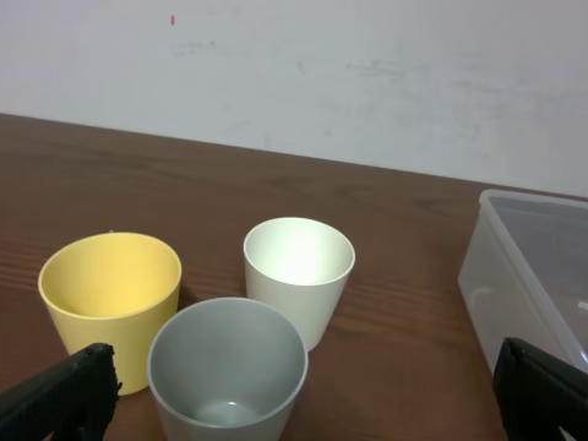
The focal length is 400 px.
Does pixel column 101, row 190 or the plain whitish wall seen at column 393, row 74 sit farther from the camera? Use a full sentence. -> For pixel column 101, row 190 versus the plain whitish wall seen at column 393, row 74, the deeper object is the plain whitish wall seen at column 393, row 74.
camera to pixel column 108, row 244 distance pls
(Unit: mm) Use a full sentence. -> From the viewpoint of this photo, pixel column 108, row 244 is 262 mm away.
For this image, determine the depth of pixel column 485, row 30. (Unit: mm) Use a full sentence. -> The distance from the camera to pixel column 485, row 30 is 504 mm.
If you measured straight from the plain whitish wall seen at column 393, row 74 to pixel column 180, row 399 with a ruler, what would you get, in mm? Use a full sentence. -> The direct distance between the plain whitish wall seen at column 393, row 74 and pixel column 180, row 399 works out to 479 mm.
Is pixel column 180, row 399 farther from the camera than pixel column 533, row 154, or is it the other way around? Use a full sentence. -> Of pixel column 180, row 399 and pixel column 533, row 154, the more remote from the camera is pixel column 533, row 154.
